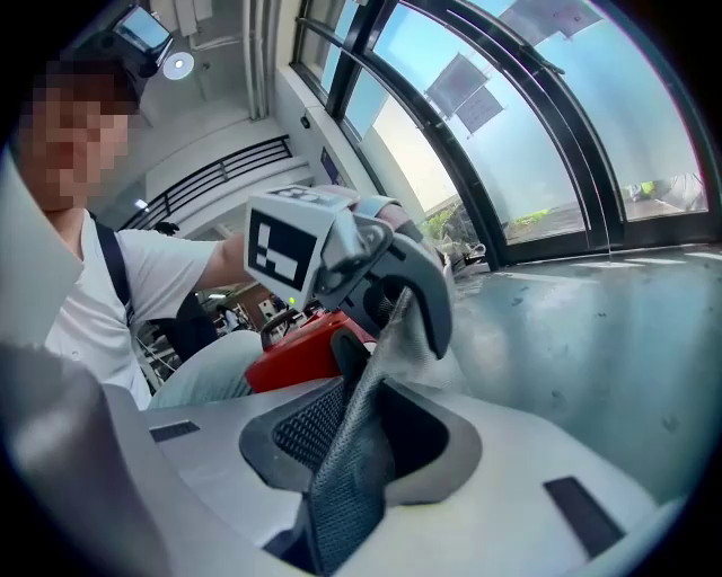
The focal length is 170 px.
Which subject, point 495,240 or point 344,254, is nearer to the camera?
point 344,254

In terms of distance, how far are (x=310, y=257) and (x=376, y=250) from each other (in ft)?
0.144

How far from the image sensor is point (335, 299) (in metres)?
0.159

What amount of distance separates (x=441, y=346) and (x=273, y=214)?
162 millimetres

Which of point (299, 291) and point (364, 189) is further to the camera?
point (364, 189)

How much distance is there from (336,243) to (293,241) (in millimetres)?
29

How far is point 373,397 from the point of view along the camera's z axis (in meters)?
0.098

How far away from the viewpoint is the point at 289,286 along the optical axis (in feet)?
0.417

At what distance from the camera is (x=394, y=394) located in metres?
0.088

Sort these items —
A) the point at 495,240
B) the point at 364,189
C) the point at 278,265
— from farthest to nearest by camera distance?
the point at 364,189
the point at 495,240
the point at 278,265

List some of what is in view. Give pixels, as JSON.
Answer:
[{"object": "dust bag", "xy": [344, 473]}]

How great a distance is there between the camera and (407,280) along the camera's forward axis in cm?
12.4

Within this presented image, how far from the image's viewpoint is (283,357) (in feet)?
0.524

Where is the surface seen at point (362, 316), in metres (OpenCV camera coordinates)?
(0.001, 0.022, 0.160)

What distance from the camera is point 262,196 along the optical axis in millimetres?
90

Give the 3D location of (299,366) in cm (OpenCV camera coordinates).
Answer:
(-6.2, 7.5, 15.9)

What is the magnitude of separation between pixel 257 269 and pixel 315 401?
4.11 inches

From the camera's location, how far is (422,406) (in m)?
0.069
